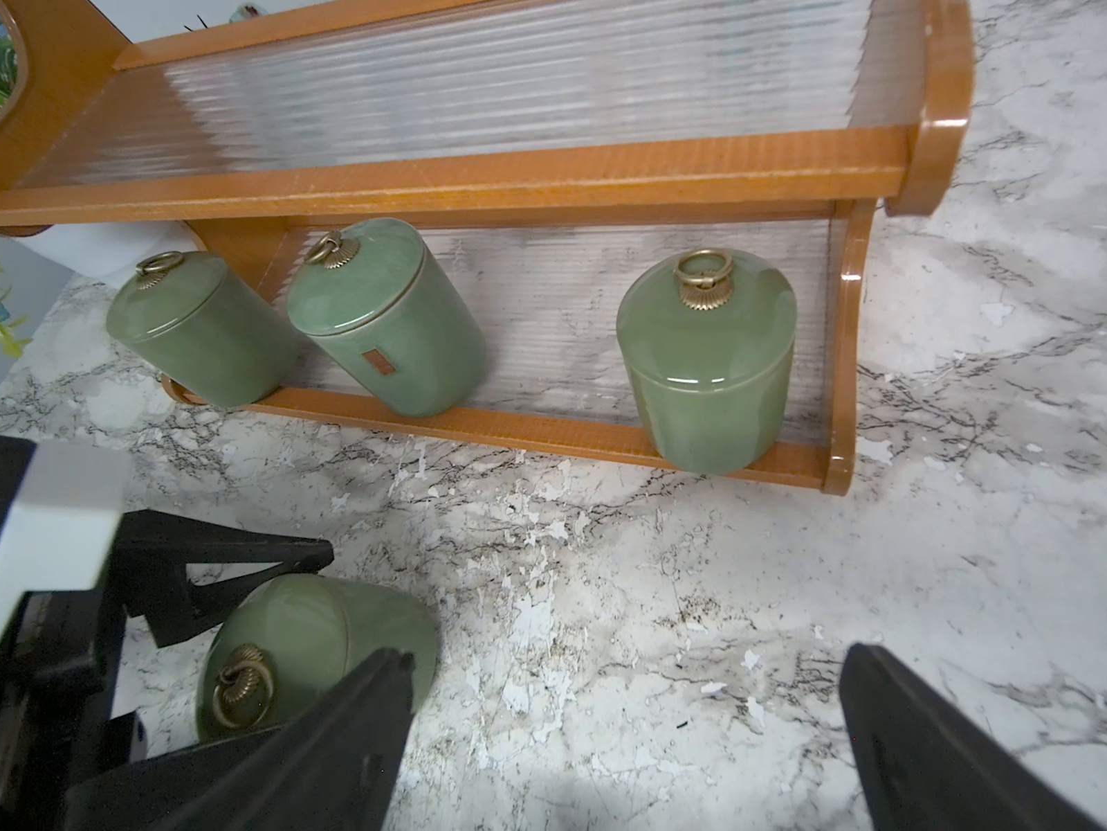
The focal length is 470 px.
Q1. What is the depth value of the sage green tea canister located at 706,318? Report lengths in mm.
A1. Around 184 millimetres

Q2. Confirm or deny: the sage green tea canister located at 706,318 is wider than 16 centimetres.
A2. Nope

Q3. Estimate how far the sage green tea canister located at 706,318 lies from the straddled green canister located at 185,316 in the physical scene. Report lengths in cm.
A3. Around 30.9 centimetres

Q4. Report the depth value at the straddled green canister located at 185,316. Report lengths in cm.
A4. Around 27.8 centimetres

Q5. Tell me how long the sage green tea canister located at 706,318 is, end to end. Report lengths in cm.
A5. Around 9.6 centimetres

